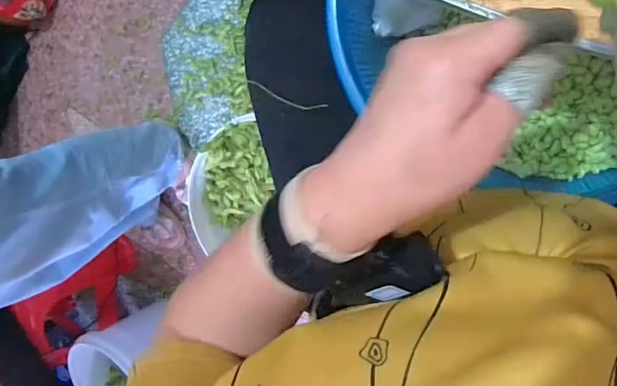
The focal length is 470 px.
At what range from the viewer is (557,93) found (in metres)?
0.41

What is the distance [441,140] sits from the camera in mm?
189

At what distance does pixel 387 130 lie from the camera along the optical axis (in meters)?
0.20

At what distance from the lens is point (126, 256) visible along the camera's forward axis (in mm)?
1402

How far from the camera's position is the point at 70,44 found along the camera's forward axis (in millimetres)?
1387

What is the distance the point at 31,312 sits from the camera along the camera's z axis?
3.605ft

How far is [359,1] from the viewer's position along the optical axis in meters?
0.45

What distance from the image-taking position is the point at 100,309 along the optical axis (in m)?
1.33
